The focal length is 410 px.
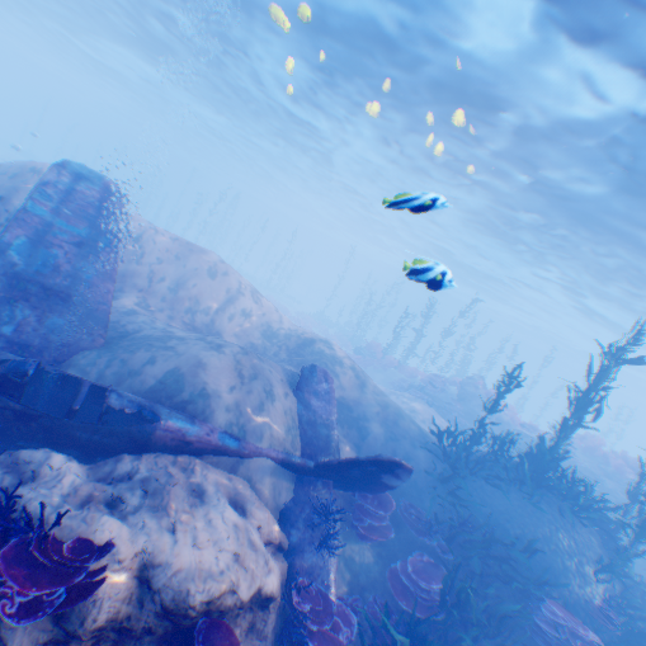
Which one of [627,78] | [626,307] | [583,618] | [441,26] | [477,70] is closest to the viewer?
[583,618]

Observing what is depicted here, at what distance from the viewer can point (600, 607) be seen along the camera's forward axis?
9.14 m

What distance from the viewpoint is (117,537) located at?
14.1ft

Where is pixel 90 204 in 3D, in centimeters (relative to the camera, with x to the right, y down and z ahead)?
(-570, -285, 979)

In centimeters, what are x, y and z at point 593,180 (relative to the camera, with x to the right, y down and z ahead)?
(1065, -556, 1724)

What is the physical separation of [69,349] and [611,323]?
137 ft

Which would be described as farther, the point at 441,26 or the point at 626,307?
the point at 626,307

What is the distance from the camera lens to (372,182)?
1310 inches

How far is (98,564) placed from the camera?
4.02 m

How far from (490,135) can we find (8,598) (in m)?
20.2

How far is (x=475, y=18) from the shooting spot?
12.4 m

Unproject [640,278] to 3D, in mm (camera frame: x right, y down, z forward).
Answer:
(17776, -2384, 24279)

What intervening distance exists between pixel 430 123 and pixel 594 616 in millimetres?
17621

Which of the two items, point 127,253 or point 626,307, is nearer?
point 127,253

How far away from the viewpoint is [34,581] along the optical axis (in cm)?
352

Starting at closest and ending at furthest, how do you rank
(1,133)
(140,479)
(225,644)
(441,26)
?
(225,644) < (140,479) < (441,26) < (1,133)

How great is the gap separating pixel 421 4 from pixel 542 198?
1169 centimetres

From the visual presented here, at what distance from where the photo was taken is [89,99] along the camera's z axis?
77848mm

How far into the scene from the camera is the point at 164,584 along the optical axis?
428cm

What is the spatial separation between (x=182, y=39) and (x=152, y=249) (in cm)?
1997

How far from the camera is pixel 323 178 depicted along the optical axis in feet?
134

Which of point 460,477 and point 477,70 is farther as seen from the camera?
point 477,70

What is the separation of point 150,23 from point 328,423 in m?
28.1
